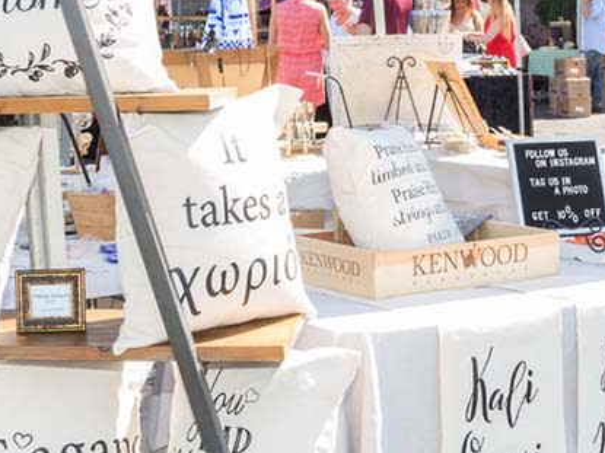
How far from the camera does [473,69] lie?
33.5 feet

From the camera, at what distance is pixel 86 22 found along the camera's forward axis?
2081 mm

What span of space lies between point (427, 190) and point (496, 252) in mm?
255

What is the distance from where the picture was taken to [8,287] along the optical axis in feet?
10.2

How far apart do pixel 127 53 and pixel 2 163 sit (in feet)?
1.06

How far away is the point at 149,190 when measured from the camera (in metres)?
2.22

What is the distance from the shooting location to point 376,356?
2.68 m

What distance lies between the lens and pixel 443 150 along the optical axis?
450cm

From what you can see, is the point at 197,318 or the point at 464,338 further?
the point at 464,338

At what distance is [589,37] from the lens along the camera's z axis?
17.8 meters

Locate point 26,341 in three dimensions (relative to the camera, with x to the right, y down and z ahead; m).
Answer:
(-0.51, 0.21, 2.27)

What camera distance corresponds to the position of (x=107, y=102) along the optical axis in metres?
2.06

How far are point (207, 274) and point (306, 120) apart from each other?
133 inches

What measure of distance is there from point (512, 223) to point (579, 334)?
0.85 metres

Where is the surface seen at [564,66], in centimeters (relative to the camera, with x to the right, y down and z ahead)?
(338, -208, 1607)

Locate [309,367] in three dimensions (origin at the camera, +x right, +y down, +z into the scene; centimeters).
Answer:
(1, 27, 241)

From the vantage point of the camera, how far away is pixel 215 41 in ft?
34.8

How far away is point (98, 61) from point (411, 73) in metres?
2.33

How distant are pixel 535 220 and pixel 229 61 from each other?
3148mm
